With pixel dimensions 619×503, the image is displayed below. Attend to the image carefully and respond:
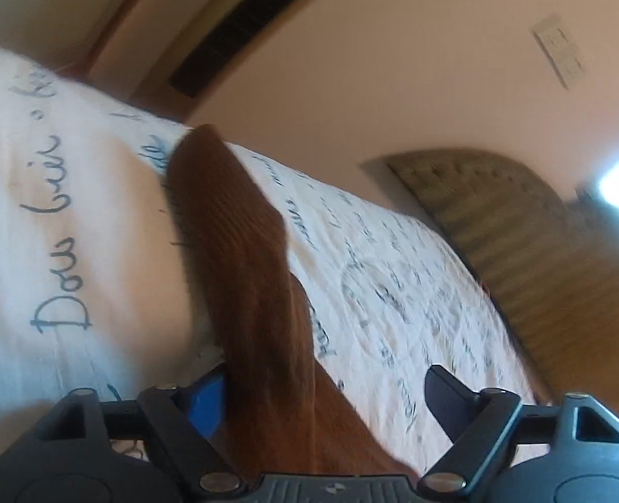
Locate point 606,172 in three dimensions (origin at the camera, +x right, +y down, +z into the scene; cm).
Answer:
(83.6, -24.7, 83.8)

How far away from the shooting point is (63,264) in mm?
120

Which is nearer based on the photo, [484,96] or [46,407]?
[46,407]

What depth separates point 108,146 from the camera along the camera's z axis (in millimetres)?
160

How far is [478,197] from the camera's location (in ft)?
2.932

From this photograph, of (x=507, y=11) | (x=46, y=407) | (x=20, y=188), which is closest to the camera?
(x=46, y=407)

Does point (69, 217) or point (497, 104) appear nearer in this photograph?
point (69, 217)

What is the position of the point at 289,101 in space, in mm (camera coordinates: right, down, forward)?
(-45, -327, 795)

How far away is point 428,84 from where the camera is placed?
76.2cm

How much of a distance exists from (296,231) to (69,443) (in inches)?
8.77

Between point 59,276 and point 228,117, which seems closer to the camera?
point 59,276

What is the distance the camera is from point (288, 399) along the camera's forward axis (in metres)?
0.147

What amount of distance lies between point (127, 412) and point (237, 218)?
109 mm

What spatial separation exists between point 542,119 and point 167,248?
0.944m

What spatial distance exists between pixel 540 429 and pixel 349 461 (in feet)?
0.427

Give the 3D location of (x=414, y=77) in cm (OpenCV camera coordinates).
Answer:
(22.2, -38.2, 75.5)

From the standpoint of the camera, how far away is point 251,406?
0.140 m

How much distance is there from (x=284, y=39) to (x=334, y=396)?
713 millimetres

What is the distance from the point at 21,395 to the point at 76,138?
11.1cm

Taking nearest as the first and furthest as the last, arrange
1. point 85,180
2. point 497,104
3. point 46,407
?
point 46,407, point 85,180, point 497,104

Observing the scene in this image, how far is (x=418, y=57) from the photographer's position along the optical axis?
724 mm

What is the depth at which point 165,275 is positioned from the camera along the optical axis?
15.6cm

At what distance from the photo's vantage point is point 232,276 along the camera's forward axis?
16.5cm
